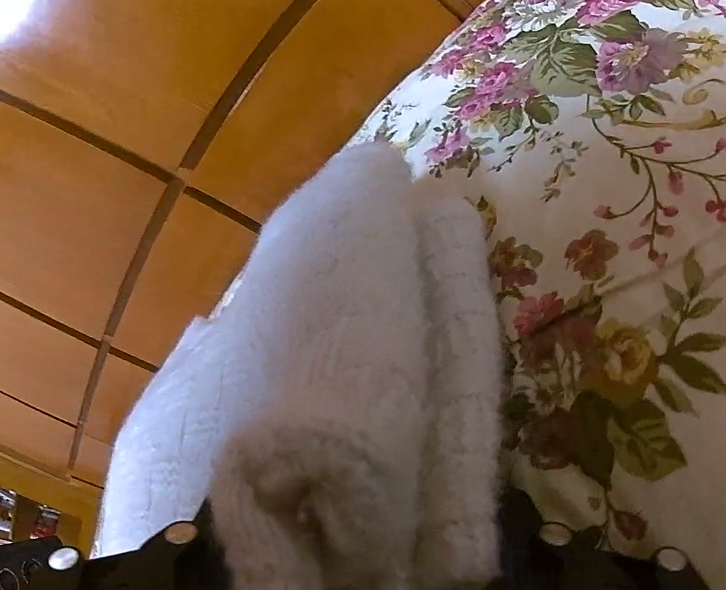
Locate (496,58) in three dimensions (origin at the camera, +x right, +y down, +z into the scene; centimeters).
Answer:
(8.8, -16.5, 23.9)

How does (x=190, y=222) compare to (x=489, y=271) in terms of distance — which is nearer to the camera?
(x=489, y=271)

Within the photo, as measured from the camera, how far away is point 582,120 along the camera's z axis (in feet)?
0.497

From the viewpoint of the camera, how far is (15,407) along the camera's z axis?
783mm

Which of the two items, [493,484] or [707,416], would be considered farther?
[493,484]

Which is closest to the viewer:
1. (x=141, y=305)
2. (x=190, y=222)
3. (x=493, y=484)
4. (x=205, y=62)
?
(x=493, y=484)

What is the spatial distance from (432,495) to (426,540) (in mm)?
11

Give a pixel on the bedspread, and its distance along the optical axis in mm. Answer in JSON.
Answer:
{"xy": [702, 241], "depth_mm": 84}

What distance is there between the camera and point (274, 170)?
51.0 cm

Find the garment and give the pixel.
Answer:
(358,376)

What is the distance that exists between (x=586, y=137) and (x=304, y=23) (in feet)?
1.234

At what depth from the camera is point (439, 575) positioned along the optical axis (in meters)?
0.075

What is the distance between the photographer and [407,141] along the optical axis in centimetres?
27.5

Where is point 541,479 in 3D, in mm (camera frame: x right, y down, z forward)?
(46, 45, 90)

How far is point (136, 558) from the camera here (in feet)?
0.212

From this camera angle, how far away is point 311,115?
46.6cm

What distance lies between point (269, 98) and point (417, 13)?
0.651 ft

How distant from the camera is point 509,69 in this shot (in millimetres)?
219

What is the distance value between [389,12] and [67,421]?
1106mm
